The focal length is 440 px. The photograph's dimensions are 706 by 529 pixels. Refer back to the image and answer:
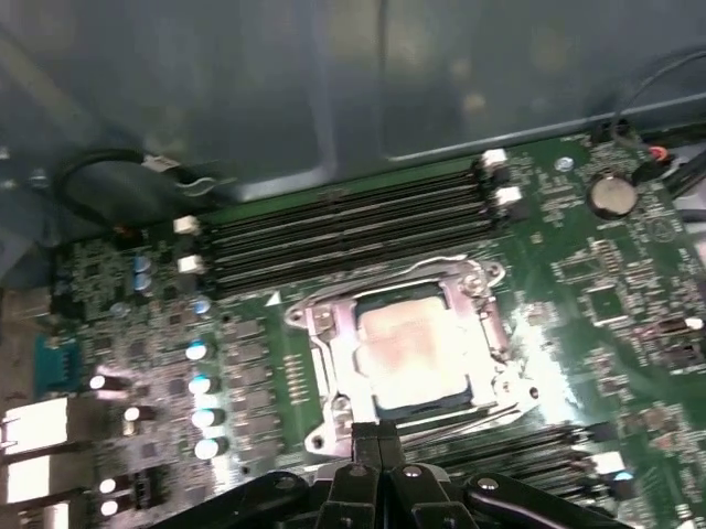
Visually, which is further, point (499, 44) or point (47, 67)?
point (499, 44)

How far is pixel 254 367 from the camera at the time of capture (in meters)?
0.19

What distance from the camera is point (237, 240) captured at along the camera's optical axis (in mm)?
211

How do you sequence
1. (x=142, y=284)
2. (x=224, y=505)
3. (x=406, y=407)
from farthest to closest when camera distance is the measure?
(x=142, y=284), (x=406, y=407), (x=224, y=505)

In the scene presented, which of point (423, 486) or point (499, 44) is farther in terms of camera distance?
point (499, 44)

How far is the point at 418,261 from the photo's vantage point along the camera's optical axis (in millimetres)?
206

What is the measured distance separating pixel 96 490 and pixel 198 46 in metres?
0.18

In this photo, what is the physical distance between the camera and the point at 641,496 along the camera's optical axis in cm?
17.3

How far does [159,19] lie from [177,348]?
13.5 centimetres

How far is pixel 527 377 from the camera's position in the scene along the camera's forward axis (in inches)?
7.41

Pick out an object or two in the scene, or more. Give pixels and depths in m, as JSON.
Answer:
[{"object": "cpu cover", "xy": [477, 332], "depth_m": 0.189}]

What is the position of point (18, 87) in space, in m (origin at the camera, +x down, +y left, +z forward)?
(-0.056, 0.103, 0.134)

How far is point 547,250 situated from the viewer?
0.21 metres

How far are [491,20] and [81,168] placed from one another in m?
0.16

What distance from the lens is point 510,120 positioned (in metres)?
0.21

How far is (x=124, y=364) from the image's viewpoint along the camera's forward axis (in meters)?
0.20

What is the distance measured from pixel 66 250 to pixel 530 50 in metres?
0.23

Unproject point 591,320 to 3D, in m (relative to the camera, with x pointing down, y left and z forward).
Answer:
(0.023, -0.108, 0.195)
